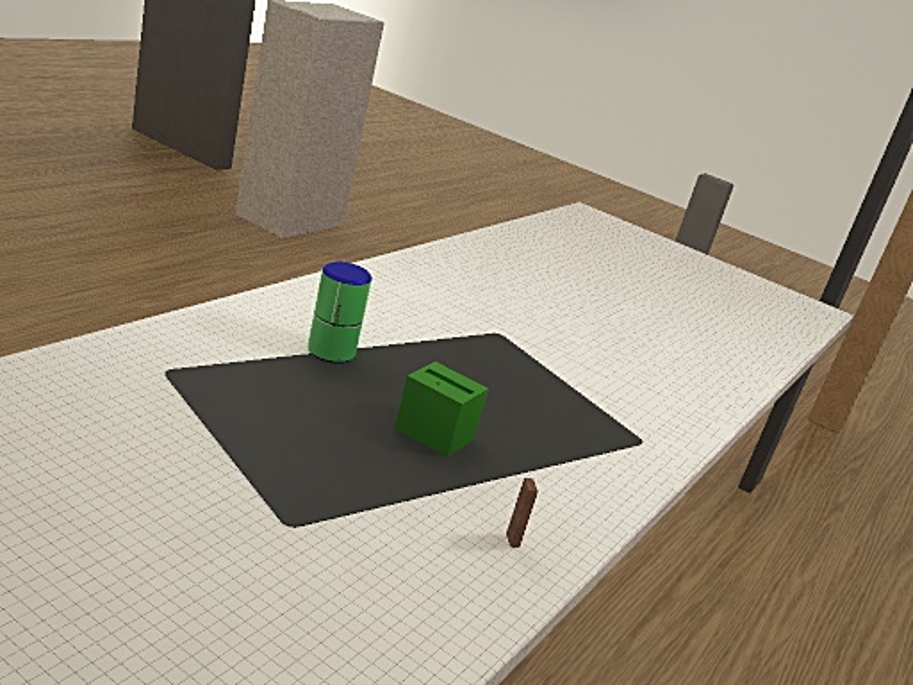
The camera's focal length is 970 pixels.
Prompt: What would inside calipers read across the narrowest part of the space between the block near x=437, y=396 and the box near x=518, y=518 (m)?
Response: 0.141

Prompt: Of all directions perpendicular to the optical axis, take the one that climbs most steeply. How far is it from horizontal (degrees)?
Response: 65

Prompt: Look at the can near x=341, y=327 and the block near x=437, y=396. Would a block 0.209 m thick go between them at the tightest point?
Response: no

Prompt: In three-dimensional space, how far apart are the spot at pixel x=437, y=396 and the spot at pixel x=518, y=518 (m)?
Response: 0.191

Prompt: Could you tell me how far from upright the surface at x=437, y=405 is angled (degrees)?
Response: 0

